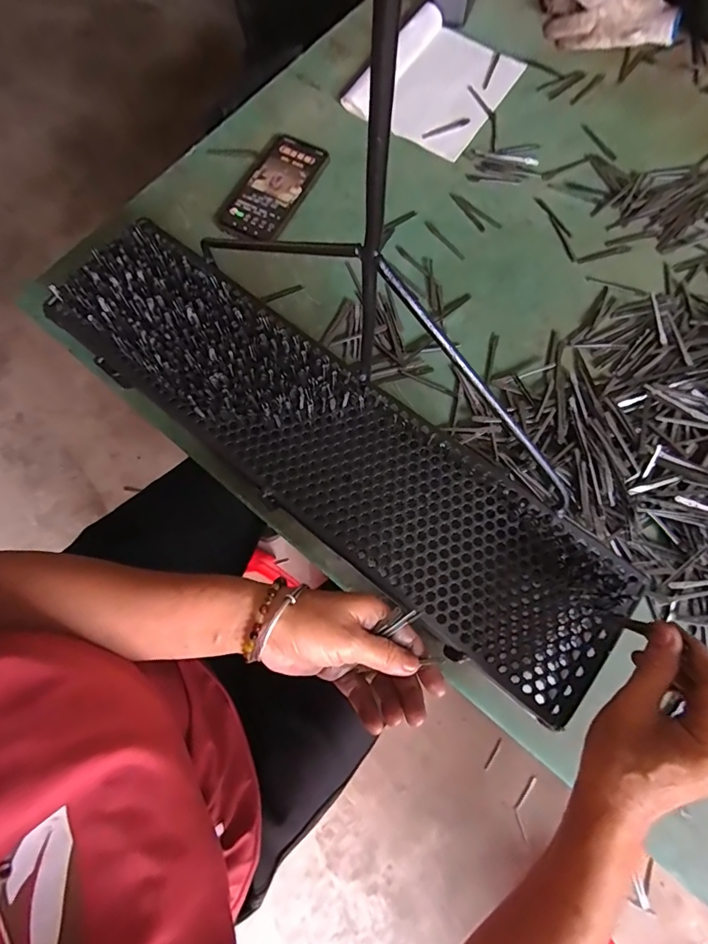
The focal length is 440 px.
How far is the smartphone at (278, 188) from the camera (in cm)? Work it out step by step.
Opposite edges: (303, 141), (238, 238)
Real size across the line of sight ≈ 14.6 cm
Apparent size = √((303 - 238)² + (238 - 141)²) = 117 px
Distance from the camera = focal length × real size / apparent size = 440 × 14.6 / 117 = 54.9 cm
